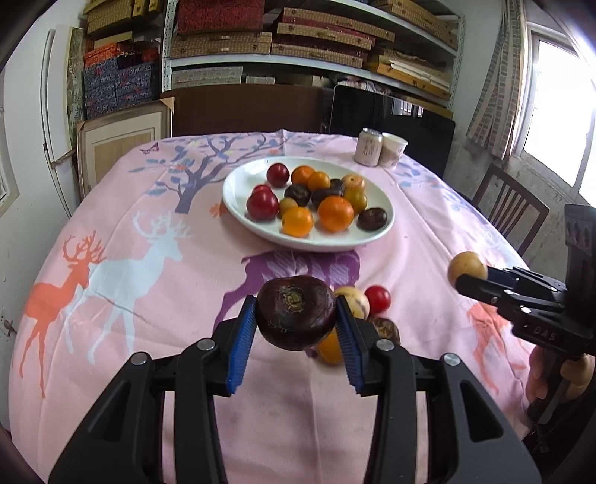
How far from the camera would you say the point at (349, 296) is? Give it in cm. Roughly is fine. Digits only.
20
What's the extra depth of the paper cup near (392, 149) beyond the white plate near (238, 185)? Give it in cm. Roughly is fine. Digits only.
18
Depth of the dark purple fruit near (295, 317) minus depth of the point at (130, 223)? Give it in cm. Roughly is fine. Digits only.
-16
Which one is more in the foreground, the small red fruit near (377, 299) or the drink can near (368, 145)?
small red fruit
